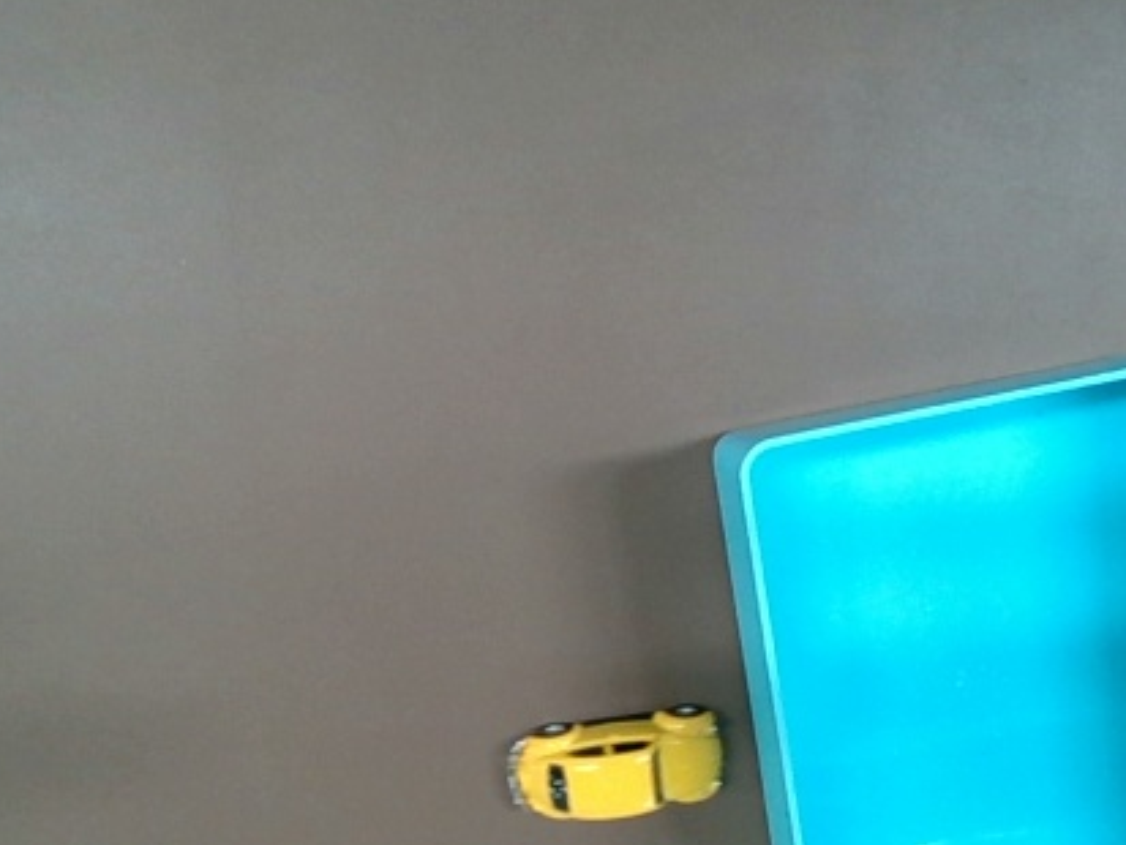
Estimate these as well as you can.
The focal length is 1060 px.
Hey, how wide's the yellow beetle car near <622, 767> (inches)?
1.9 in
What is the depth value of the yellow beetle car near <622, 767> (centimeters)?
52.8 cm
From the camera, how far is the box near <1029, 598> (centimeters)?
55.1 cm
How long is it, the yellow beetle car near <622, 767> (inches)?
4.4 in
